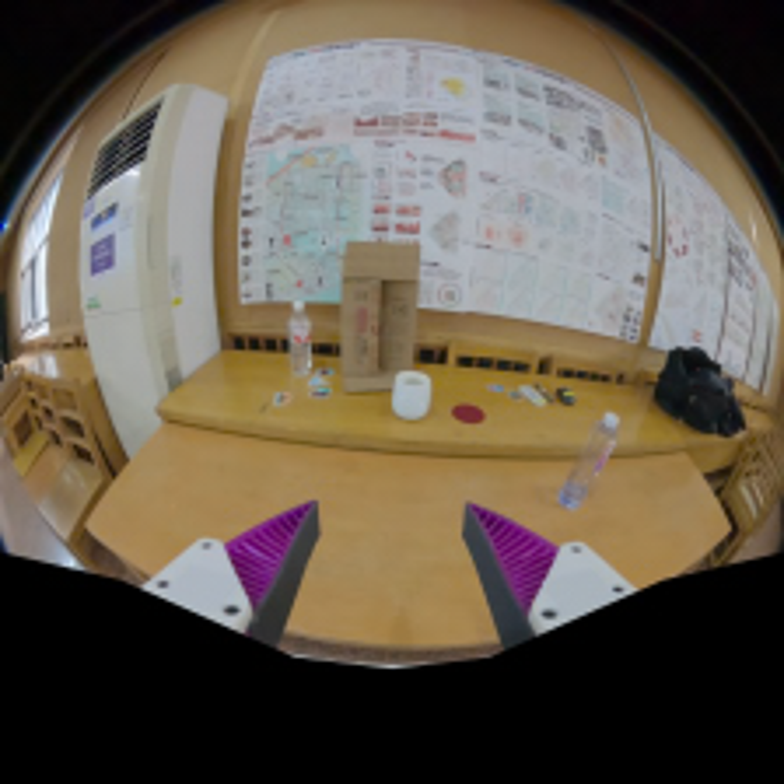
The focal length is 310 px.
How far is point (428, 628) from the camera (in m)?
0.35
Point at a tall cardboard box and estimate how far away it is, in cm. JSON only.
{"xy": [379, 299], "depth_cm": 82.1}
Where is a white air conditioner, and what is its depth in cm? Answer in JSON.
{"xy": [148, 288], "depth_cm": 60.9}
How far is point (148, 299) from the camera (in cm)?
62.5
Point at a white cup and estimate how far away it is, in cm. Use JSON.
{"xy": [411, 390], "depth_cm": 70.4}
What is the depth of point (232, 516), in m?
0.50
